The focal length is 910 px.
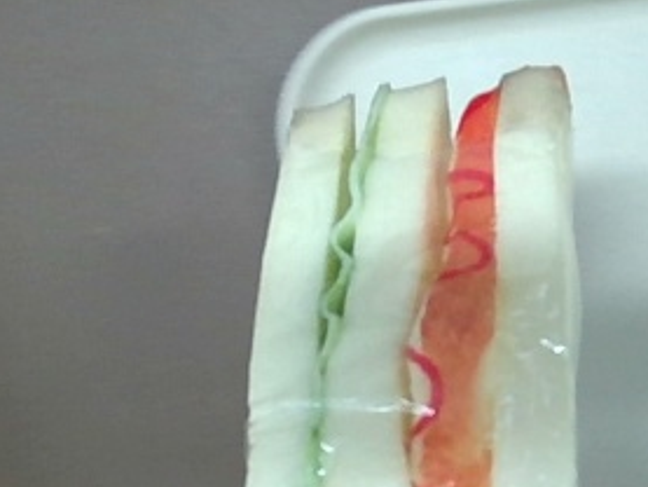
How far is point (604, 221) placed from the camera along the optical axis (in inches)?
10.09

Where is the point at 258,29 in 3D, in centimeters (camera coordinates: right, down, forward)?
(-1.8, -6.1, 28.2)

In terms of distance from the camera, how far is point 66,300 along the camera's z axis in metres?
0.306

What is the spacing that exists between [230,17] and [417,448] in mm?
193

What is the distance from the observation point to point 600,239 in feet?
0.843

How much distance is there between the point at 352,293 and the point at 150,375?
0.179m

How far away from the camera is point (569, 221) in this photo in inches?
5.20

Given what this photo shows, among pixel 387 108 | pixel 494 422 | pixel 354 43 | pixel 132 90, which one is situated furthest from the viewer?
pixel 132 90

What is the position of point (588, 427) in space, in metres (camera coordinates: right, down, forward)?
(0.079, 0.055, 0.262)

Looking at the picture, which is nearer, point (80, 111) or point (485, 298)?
point (485, 298)

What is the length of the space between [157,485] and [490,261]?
0.672ft

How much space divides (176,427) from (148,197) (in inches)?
2.87

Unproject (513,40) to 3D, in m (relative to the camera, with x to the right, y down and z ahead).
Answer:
(0.054, -0.057, 0.260)

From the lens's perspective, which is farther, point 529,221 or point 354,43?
point 354,43

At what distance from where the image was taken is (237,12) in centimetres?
28.3

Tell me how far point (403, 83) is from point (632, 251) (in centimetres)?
8.2

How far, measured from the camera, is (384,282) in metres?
0.134

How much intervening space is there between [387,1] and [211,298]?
0.340 feet

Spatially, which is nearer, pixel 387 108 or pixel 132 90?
pixel 387 108

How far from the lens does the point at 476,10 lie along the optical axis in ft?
0.853

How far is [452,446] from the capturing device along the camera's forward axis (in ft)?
0.387

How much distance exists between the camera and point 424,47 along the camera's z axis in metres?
0.266

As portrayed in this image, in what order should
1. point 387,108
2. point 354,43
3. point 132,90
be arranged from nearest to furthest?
point 387,108, point 354,43, point 132,90
